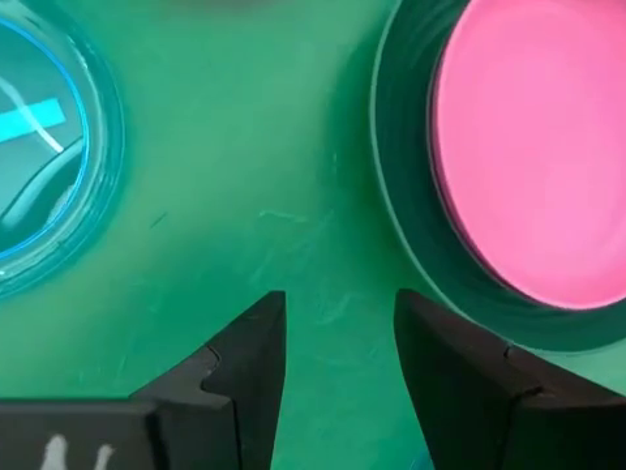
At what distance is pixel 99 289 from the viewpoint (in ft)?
0.710

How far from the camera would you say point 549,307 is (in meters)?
0.253

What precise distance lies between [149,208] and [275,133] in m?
0.083

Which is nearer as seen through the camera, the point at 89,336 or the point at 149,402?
the point at 149,402

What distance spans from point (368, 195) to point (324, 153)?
0.123 ft

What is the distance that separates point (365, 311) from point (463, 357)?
19.3 centimetres

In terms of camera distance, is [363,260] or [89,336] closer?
[89,336]

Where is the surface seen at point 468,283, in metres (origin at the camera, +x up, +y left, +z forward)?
(-0.027, -0.087, 0.239)

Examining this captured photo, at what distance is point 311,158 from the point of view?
25.1 cm

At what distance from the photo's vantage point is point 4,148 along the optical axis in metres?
0.202

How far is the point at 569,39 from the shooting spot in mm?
271

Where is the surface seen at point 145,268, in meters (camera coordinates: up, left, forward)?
(-0.018, 0.090, 0.223)

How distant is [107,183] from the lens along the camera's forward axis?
215 millimetres

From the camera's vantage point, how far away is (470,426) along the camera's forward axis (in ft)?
0.222

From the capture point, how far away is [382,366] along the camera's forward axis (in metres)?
0.264

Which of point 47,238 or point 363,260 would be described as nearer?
point 47,238

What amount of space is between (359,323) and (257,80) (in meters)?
0.156
